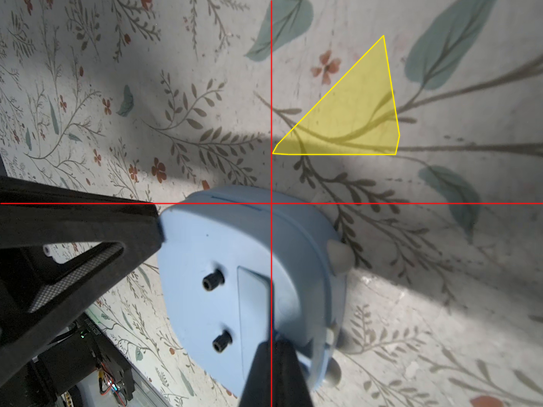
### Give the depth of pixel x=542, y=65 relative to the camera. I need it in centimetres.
6.7 centimetres

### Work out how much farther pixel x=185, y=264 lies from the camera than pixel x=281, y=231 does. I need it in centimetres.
2.6 centimetres

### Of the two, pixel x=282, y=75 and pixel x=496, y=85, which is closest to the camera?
pixel x=496, y=85

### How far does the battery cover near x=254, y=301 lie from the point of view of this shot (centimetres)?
9.8 centimetres

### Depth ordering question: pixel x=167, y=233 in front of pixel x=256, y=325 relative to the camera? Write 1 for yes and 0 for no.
0

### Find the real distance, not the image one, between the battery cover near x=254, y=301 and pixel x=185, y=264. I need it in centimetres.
4.3 centimetres

